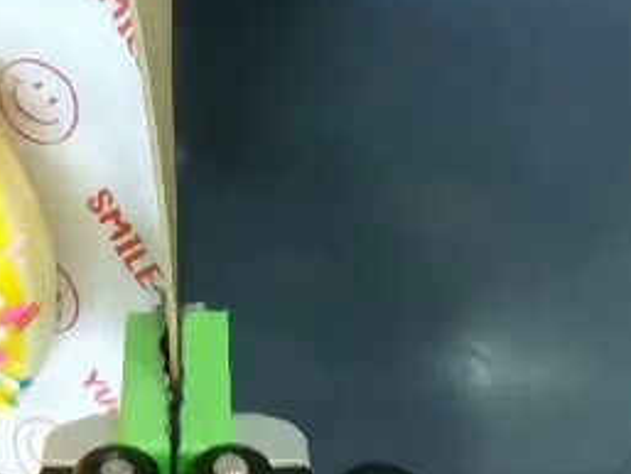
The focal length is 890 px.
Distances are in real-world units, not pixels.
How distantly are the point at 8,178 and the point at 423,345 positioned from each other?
283mm

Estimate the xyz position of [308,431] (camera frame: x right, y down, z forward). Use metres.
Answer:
(-0.002, 0.093, 0.421)

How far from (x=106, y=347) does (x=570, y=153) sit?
24.5 cm

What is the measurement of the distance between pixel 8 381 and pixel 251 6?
20.6 cm

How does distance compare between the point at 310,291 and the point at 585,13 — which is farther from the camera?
the point at 310,291

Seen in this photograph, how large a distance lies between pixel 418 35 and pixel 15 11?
216 mm

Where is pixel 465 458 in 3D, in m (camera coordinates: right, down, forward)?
(0.076, 0.111, 0.435)

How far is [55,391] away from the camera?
173 mm

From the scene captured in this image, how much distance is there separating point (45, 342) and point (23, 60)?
0.050 metres

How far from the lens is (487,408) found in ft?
1.377

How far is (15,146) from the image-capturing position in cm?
14.8

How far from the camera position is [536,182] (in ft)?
1.186

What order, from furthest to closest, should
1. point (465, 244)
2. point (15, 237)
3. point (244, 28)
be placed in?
1. point (465, 244)
2. point (244, 28)
3. point (15, 237)

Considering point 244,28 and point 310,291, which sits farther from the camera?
point 310,291

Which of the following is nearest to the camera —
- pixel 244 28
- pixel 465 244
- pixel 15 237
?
pixel 15 237

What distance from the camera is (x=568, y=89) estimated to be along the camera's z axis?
1.123 ft

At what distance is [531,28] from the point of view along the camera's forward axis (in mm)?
329

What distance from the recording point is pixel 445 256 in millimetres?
376

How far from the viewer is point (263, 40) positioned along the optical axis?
0.327 metres

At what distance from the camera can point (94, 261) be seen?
15.7cm

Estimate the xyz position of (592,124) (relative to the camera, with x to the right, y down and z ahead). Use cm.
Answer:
(11.4, -4.3, 35.0)

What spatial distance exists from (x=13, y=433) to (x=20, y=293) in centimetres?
5.1
